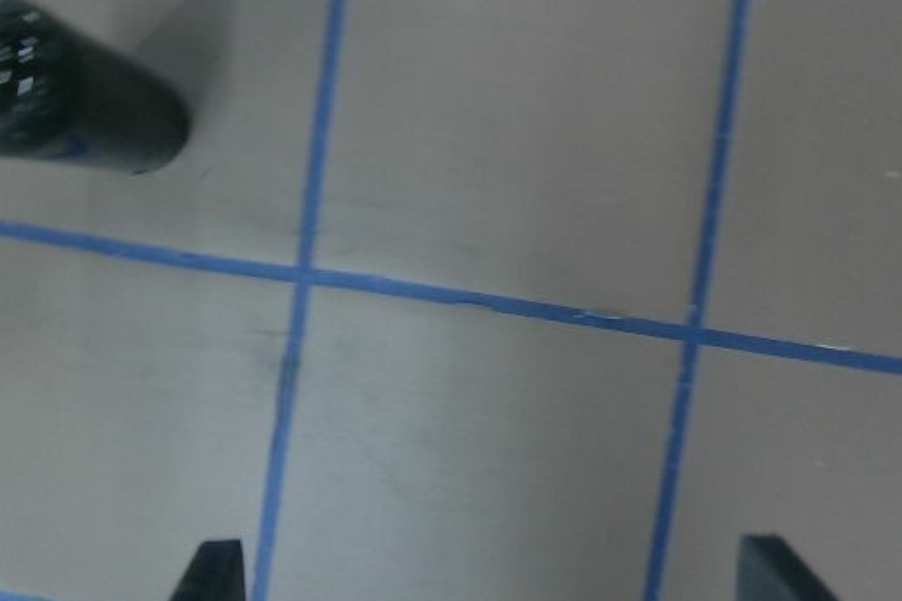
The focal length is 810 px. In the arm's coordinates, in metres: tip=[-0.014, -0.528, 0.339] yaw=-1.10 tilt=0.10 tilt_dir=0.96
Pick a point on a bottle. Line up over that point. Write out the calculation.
Bottle: pixel (13, 86)
Going straight down, the gripper lands at: (468, 349)
Error right in the image ~ -0.189 m
Error up in the image ~ 0.132 m
Image right, in the arm's axes = (cos(yaw), sin(yaw)) = (cos(-1.10), sin(-1.10)) = (0.454, -0.891)
Image up, in the arm's axes = (-sin(yaw), cos(yaw)) = (0.891, 0.454)
Move = error right * image right + error up * image up = -0.189 * (0.454, -0.891) + 0.132 * (0.891, 0.454) = (0.032, 0.228) m
Goal = tip + move = (-0.014, -0.528) + (0.032, 0.228) = (0.018, -0.300) m
Length of the move = sqrt(0.032**2 + 0.228**2) = 0.230 m
Lined up already (within 0.02 m)? 0.230 >= 0.02, so no
